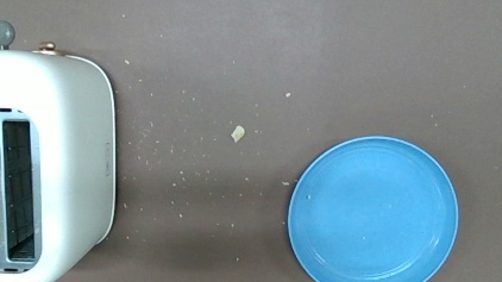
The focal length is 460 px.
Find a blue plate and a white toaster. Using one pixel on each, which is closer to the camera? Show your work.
Blue plate: pixel (375, 204), depth: about 55.3 cm
White toaster: pixel (42, 105), depth: about 39.8 cm
Compare the depths: 39.8 < 55.3
Closer: white toaster
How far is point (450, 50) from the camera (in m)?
0.534
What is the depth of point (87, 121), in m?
0.457
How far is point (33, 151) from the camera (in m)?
0.403
